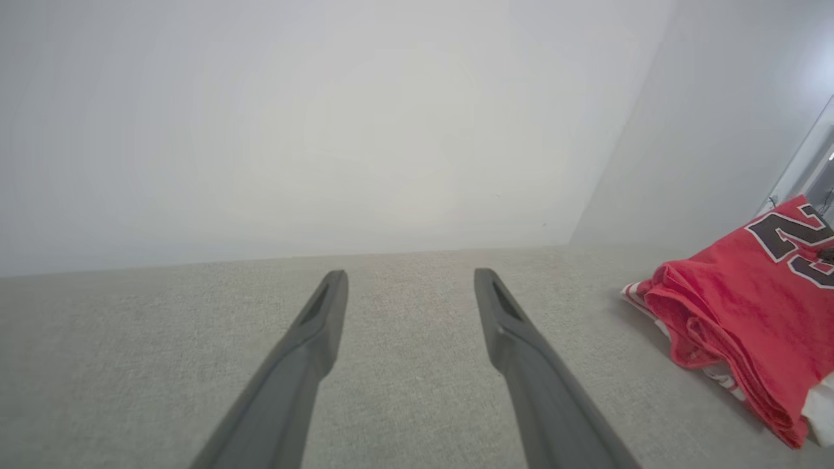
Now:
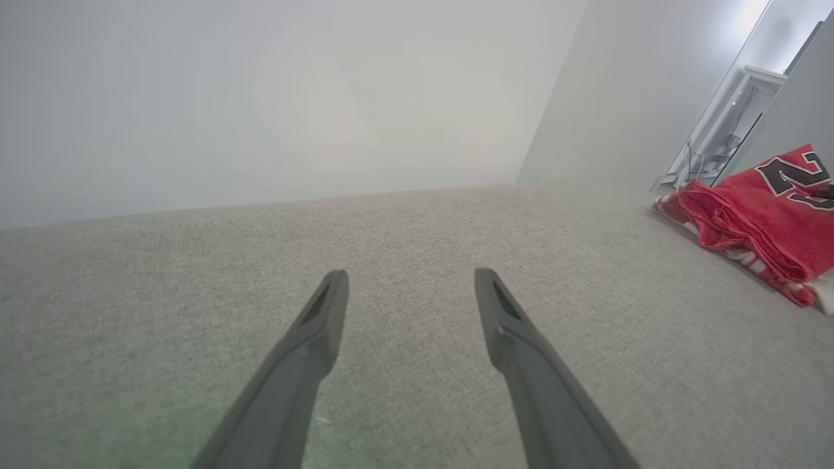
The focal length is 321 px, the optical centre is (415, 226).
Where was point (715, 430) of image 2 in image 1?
[662, 432]
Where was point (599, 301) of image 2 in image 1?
[600, 342]
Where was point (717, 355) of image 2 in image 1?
[686, 390]
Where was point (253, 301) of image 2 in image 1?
[383, 317]
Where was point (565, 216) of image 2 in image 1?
[594, 279]
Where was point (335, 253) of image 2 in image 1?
[425, 293]
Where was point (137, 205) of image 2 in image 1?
[285, 245]
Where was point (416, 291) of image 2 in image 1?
[473, 321]
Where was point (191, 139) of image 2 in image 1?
[325, 203]
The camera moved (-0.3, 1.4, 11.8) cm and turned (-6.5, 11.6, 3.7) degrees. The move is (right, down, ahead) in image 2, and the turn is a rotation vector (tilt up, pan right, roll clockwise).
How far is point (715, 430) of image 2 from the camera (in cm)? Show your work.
In image 1: (662, 432)
Lens distortion: too large to triangulate
Depth ≈ 12.9 cm
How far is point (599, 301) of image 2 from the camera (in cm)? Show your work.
In image 1: (600, 342)
Lens distortion: small
With the camera's turn undone = (600, 342) rotated by (6.5, -11.6, -3.7) degrees = (522, 285)
Shift in x = 522 - 599 = -77 px
Pixels from centre = 522 - 415 = 107 px
Depth = (focal length * move right - pixels from centre * move ahead) / shift = (321 * (-0.3) - 107 * 11.8) / (-77) = (-96.3 - 1262.6) / (-77) = -1358.9 / (-77) = 17.6 cm
